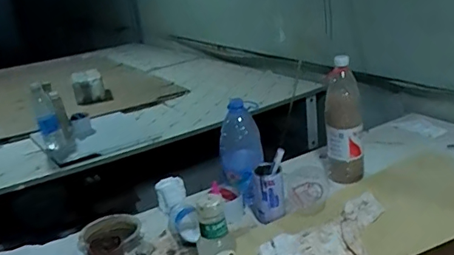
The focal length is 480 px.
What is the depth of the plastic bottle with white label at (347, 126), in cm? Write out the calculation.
Edge pixels: (339, 54), (347, 183)
True size ≈ 30.9 cm
Size in the image = sqrt((347 - 339)^2 + (183 - 54)^2) = 129 px
Depth = focal length * true size / size in the image = 480 * 30.9 / 129 = 115.0 cm
